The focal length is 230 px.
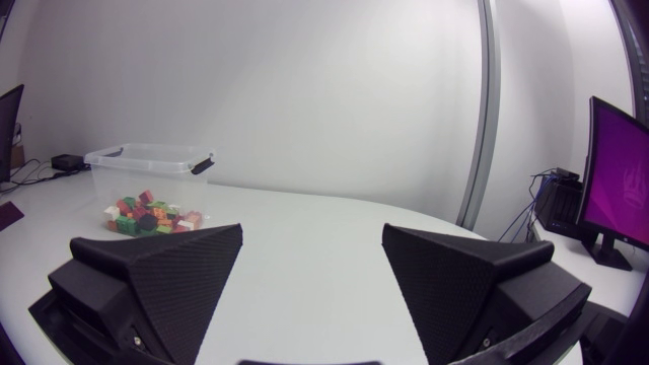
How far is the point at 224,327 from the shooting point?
0.769ft

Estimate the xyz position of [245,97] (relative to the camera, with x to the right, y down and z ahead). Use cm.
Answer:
(-23.8, -25.1, 73.9)

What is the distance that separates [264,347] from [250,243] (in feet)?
0.832

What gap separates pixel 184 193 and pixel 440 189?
888 mm

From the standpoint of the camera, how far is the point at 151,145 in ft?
1.565

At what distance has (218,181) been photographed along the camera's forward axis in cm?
80.5

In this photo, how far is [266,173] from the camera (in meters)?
0.805

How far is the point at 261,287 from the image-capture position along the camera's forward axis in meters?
0.329

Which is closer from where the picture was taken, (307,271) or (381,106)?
(307,271)

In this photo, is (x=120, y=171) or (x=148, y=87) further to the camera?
(x=148, y=87)

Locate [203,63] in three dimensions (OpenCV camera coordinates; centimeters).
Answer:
(-40.5, -38.9, 70.0)

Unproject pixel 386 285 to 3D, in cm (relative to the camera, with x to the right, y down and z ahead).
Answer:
(12.7, 20.4, 36.1)

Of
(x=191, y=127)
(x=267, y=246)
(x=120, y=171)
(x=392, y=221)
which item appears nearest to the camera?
(x=120, y=171)

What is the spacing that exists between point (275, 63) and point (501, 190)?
1.129 metres

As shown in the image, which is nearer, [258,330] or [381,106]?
[258,330]

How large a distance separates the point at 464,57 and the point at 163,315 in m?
1.068

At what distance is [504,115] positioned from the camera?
0.756m

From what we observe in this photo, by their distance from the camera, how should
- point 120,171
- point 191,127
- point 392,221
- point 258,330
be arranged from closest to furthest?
point 258,330 < point 120,171 < point 392,221 < point 191,127

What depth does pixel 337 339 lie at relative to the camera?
0.243 m

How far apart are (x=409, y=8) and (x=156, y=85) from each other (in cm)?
102.5

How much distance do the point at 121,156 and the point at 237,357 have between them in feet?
1.776

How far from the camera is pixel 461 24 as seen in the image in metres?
0.681

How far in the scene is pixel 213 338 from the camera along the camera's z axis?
0.697 ft
